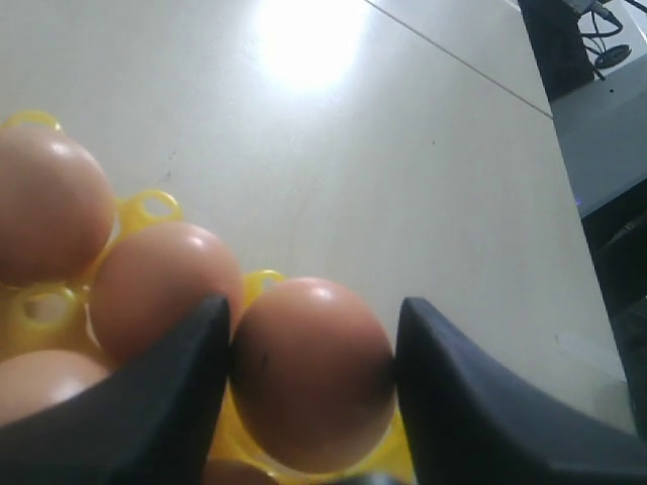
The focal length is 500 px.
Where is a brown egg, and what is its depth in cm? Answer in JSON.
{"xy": [57, 202], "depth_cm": 13.2}
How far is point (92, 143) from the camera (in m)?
0.234
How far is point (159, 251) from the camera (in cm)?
14.0
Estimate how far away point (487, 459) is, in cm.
5.5
